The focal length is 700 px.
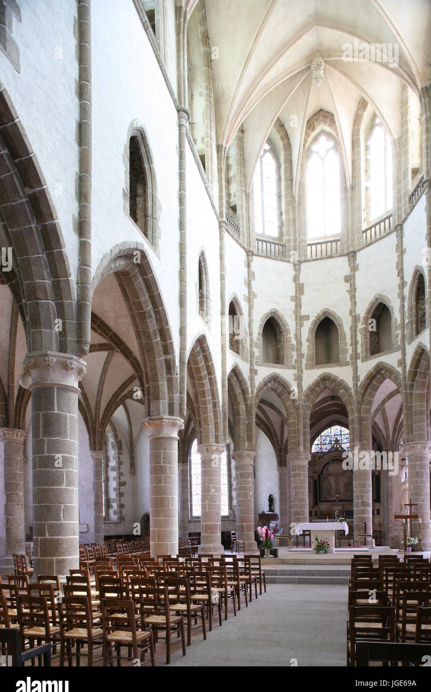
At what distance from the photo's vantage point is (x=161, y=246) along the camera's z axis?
15928 millimetres

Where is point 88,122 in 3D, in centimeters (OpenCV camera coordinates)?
(-202, -356, 1112)

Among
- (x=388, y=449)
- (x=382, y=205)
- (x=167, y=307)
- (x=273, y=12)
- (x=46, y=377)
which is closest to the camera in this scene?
(x=46, y=377)

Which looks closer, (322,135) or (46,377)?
(46,377)

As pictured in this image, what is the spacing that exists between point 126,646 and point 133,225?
8439 millimetres

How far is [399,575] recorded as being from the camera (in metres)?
9.16

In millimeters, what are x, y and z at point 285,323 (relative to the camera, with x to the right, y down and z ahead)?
(2709, -873, 27019)

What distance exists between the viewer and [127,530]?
3205 centimetres

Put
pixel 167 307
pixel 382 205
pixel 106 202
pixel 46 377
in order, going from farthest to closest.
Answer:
1. pixel 382 205
2. pixel 167 307
3. pixel 106 202
4. pixel 46 377

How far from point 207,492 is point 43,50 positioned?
47.6ft

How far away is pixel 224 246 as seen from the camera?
76.8ft

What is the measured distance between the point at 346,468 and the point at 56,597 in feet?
64.3

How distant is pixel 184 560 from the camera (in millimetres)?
11668

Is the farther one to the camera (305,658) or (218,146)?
(218,146)

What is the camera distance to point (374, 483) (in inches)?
1298

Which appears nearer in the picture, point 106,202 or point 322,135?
point 106,202

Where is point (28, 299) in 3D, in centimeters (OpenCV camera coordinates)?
(-270, -67, 1007)

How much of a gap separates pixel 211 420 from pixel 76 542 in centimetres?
1216

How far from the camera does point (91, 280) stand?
10882mm

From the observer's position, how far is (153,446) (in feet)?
52.7

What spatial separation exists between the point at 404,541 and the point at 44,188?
15.3 metres

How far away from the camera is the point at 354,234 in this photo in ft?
88.7

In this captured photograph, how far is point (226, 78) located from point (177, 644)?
18940mm
